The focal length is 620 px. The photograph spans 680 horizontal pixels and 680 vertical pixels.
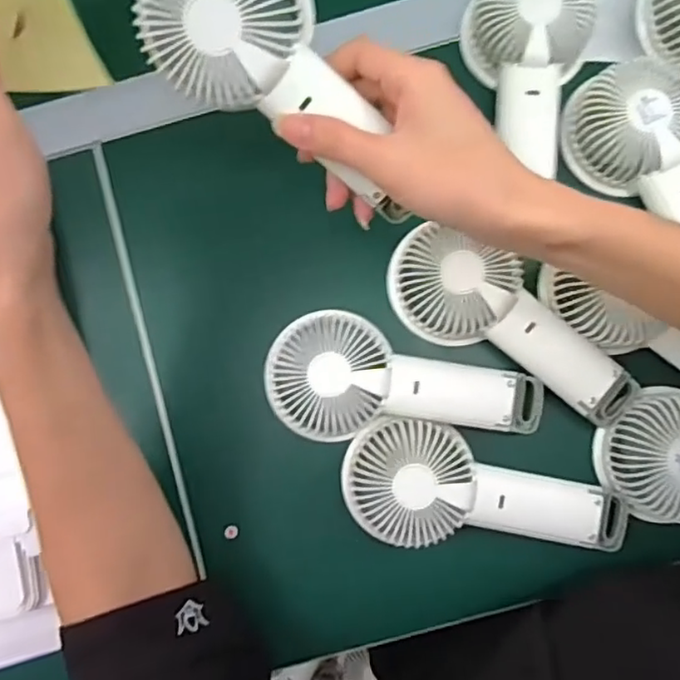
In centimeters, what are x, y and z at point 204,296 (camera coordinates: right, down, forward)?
(-10.2, -3.3, 47.0)

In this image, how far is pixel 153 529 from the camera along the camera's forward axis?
37.6 cm

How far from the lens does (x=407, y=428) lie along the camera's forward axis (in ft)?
1.348

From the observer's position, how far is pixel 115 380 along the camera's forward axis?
17.77 inches

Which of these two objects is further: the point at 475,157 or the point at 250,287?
the point at 250,287

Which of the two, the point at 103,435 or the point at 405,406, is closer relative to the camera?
the point at 103,435

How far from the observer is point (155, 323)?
0.457 m

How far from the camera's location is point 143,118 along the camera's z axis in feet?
1.560

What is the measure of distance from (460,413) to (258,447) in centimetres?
15.0

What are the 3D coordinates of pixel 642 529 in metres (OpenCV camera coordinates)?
(0.200, 0.126, 0.413)

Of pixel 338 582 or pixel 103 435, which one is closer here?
pixel 103 435

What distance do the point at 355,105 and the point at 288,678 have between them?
0.766 meters

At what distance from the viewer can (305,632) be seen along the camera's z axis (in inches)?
16.72

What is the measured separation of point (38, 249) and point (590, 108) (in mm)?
353

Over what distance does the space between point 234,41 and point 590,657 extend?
34.2cm

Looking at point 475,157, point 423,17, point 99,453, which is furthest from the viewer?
point 423,17

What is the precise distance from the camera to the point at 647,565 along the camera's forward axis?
16.03 inches

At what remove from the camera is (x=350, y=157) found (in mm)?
311

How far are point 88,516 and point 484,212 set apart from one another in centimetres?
26.8

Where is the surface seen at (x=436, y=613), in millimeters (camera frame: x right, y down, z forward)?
(65, 186, 424)

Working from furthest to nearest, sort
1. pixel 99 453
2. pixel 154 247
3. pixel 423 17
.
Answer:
1. pixel 423 17
2. pixel 154 247
3. pixel 99 453

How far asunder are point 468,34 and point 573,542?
35.5cm

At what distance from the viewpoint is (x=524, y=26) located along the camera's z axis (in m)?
0.418
